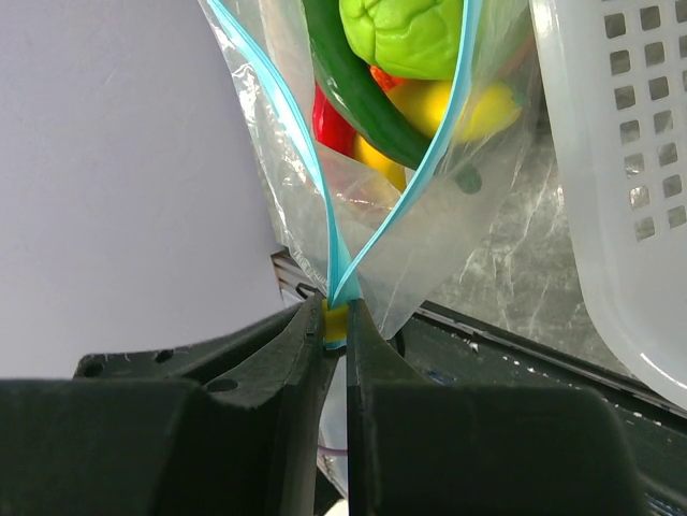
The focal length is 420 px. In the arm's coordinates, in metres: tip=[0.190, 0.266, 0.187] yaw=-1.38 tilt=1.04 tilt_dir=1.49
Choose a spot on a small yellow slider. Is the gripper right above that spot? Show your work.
Small yellow slider: at (335, 320)
Going straight down, the gripper lands at: (628, 187)
Error right in the picture ≈ 0.008 m (as if seen from straight overhead; perspective puts the point's pixel left of the landing spot)
Error up in the picture ≈ 0.004 m
Picture right, in the arm's axes = (cos(yaw), sin(yaw)) = (cos(-1.38), sin(-1.38)) = (0.190, -0.982)
Picture up, in the arm's axes = (-sin(yaw), cos(yaw)) = (0.982, 0.190)
Move = error right × picture right + error up × picture up = 0.008 × (0.190, -0.982) + 0.004 × (0.982, 0.190) = (0.005, -0.007) m
New position = tip + move = (0.190, 0.266) + (0.005, -0.007) = (0.195, 0.259) m
Distance to move = √(0.005² + (-0.007)²) = 0.009 m
Lined up (within 0.02 m)? 0.009 < 0.02, so yes
